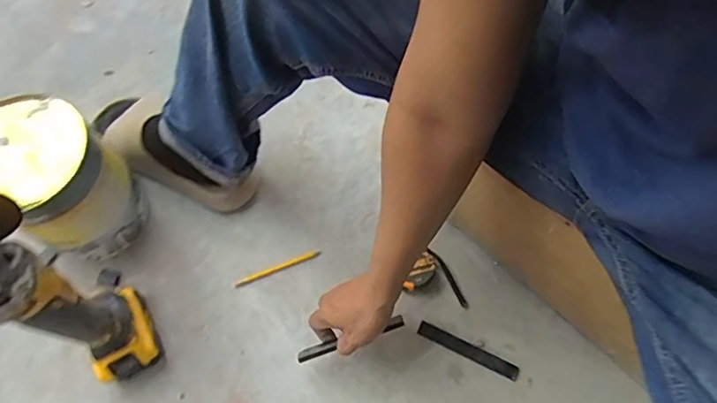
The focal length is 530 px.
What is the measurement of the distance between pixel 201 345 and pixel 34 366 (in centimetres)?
23.8

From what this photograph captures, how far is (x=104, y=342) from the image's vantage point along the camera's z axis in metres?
0.661

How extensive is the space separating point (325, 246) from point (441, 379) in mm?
252

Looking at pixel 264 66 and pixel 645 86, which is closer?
pixel 645 86

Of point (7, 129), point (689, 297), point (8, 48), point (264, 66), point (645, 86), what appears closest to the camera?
point (645, 86)

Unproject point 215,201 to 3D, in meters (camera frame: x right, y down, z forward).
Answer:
(-0.218, -0.001, 0.804)

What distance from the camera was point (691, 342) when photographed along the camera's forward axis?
1.174 ft

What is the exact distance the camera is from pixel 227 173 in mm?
730

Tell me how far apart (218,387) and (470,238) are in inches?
16.45

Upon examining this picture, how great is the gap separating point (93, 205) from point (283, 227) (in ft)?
0.880

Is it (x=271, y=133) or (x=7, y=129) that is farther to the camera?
(x=271, y=133)

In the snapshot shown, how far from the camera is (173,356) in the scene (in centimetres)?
74.9

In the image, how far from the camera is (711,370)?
0.338 m

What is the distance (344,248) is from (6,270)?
438 mm

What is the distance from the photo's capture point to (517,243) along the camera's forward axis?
0.689 metres

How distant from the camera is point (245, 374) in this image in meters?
0.734

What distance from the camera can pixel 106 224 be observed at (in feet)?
2.473

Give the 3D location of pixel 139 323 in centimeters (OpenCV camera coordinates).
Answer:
(-29.6, 16.5, 71.3)

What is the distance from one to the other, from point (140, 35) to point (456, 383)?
79.4 cm

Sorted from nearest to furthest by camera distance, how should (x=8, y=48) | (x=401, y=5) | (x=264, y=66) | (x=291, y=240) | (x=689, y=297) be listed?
(x=689, y=297) < (x=401, y=5) < (x=264, y=66) < (x=291, y=240) < (x=8, y=48)

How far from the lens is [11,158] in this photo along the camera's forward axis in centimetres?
63.7

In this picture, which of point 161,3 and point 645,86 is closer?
point 645,86

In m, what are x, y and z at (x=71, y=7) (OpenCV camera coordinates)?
(-0.534, -0.360, 0.984)
